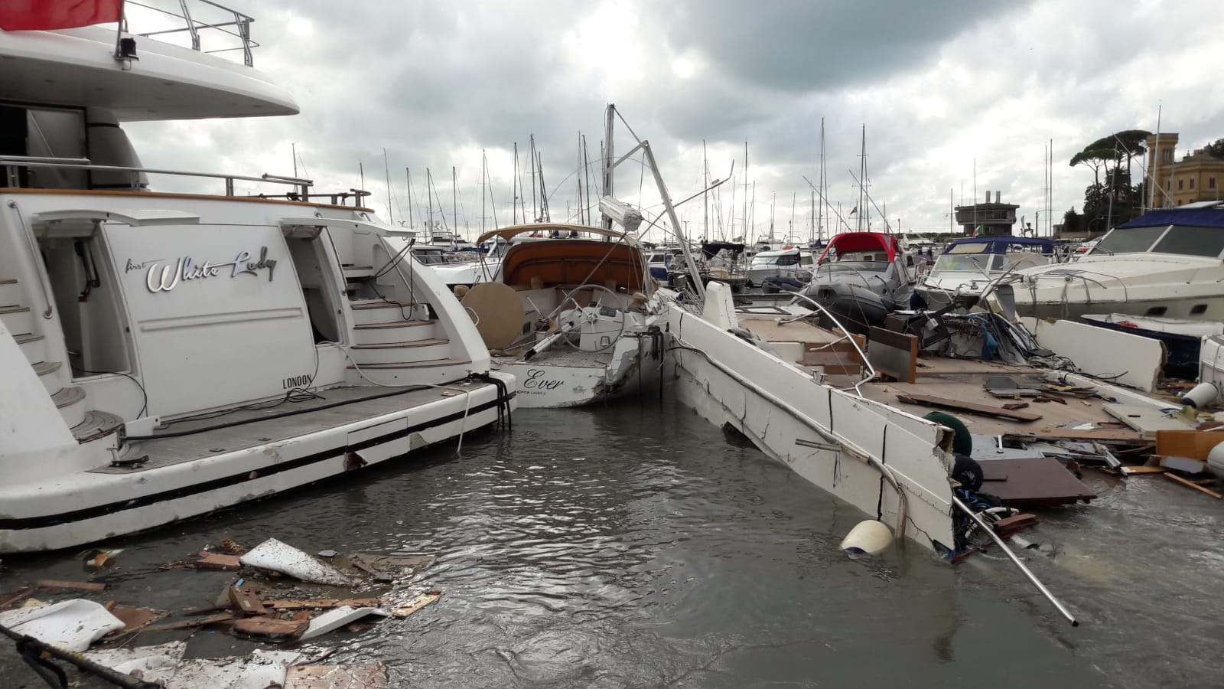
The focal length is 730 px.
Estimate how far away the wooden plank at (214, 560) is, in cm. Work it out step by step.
Endpoints: (193, 561), (241, 564)
Actual size ≈ 32.3 cm
Apparent size = √((241 − 193)² + (564 − 561)²) = 48 px
Distance = focal length × actual size ÷ apparent size = 730 × 32.3 ÷ 48 = 491.2 cm
